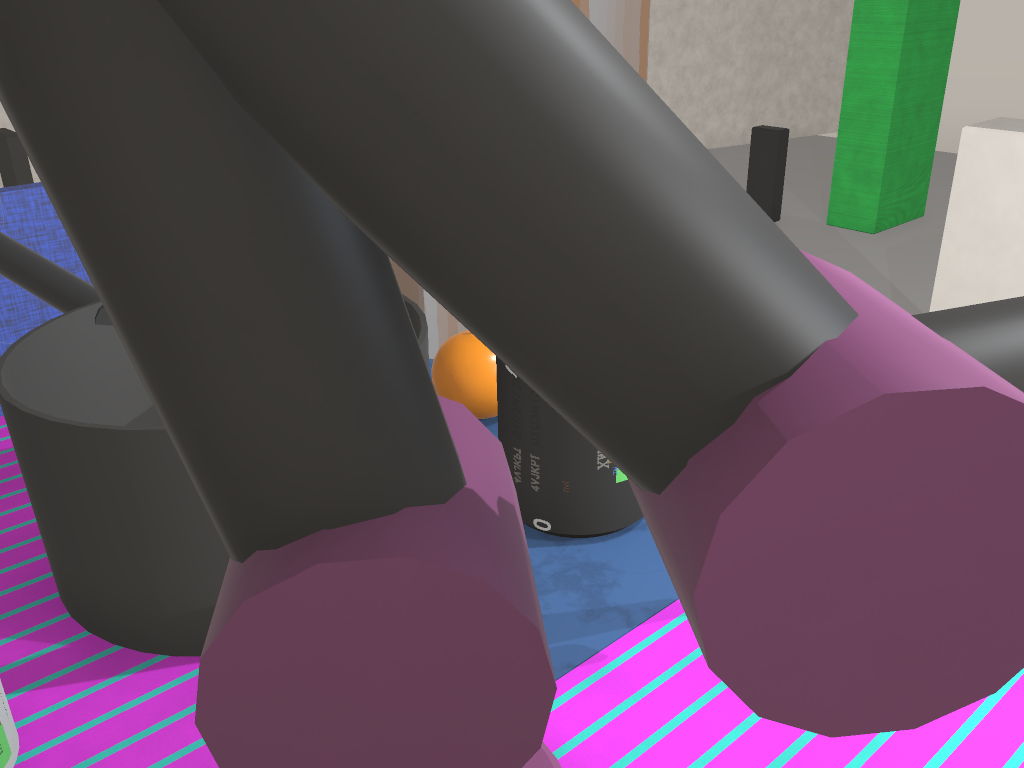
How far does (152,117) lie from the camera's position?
17.0cm

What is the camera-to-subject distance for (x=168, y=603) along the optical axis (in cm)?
39.8

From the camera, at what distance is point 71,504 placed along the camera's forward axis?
388mm

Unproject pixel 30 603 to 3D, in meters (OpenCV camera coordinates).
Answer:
(-0.234, 0.107, 0.449)

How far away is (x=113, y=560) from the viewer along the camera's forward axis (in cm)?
39.3

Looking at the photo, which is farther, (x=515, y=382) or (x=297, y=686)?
(x=515, y=382)

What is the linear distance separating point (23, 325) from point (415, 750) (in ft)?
2.409

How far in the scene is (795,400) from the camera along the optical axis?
176 millimetres

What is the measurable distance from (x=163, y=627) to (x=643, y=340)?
0.310m

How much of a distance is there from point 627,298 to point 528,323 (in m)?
0.020

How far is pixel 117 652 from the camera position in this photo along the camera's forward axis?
16.38 inches

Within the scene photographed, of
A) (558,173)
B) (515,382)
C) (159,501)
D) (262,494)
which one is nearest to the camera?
(558,173)

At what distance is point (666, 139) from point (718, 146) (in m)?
4.897

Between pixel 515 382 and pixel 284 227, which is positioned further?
pixel 515 382

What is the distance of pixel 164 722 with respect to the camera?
377 millimetres

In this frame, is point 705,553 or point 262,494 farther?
point 262,494

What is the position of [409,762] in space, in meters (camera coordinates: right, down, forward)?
(-0.025, 0.092, 0.224)

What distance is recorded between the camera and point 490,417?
23.98 inches

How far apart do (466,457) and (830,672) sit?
108mm

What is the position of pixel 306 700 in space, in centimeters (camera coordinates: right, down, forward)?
(-4.7, 7.3, 21.3)

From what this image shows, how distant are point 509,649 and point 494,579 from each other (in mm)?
18

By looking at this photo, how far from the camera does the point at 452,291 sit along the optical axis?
0.187 metres

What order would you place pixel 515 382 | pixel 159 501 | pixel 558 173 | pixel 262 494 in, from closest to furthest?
1. pixel 558 173
2. pixel 262 494
3. pixel 159 501
4. pixel 515 382
